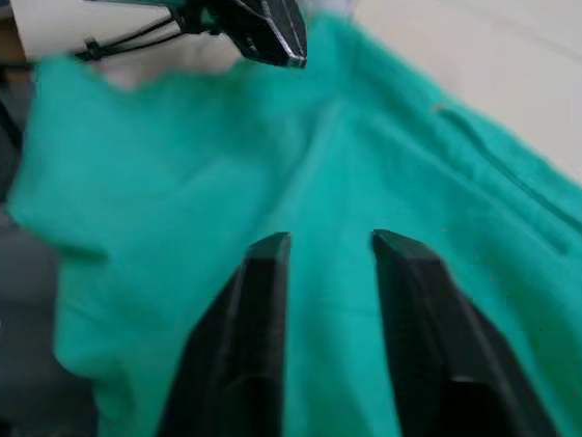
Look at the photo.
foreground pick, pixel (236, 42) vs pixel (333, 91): Pixel (236, 42)
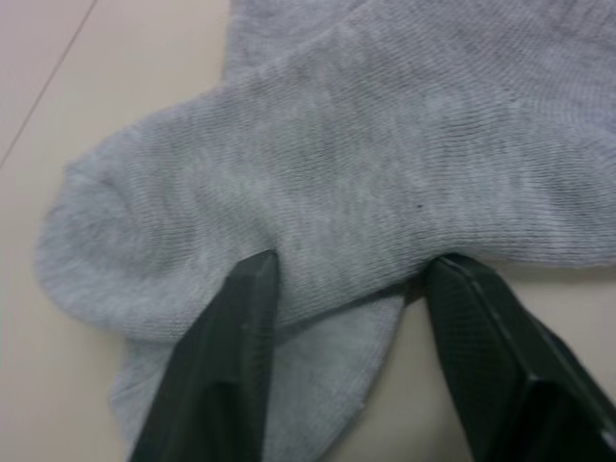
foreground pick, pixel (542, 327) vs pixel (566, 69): Pixel (542, 327)
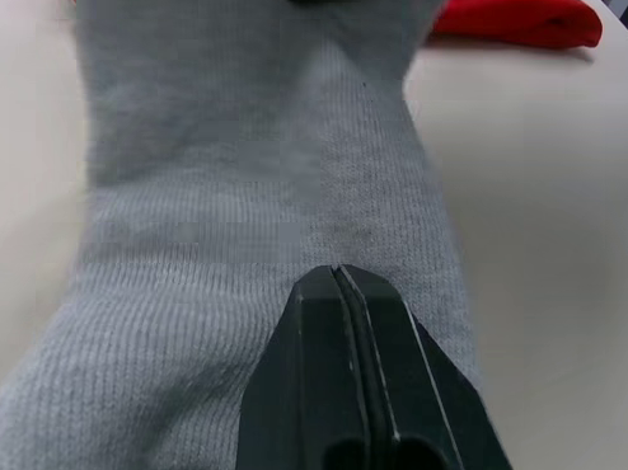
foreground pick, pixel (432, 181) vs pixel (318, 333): Pixel (318, 333)
